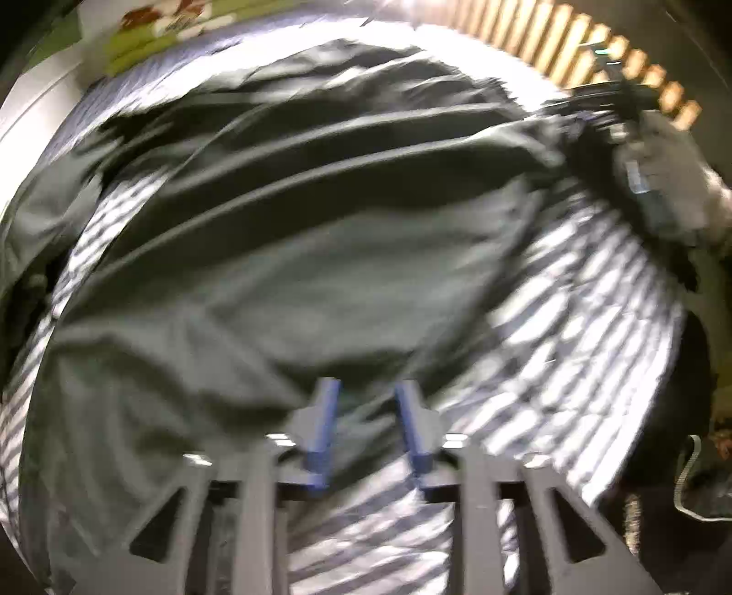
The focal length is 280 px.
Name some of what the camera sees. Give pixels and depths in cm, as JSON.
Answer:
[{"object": "pants", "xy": [298, 256], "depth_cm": 18.0}]

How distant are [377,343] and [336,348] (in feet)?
0.076

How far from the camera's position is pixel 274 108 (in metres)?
0.220

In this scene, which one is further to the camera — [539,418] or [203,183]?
[203,183]

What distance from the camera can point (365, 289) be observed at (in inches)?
6.88

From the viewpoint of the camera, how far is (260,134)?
21.2cm

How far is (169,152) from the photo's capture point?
8.50 inches

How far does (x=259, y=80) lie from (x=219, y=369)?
36.1cm

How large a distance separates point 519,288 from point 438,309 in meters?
0.070

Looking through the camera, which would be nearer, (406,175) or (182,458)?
(182,458)

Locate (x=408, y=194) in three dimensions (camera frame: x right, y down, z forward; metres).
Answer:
(0.032, -0.088, 0.198)

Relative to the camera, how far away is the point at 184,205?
0.185 m

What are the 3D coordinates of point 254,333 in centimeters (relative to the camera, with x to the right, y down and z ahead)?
(-6.8, 1.4, 16.1)

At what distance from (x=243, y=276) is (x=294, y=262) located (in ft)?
0.118

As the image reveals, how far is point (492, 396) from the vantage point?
157mm

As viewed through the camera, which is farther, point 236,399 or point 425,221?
point 425,221

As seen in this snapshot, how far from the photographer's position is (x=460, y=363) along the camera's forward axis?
0.534ft

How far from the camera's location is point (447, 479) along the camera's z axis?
0.209ft
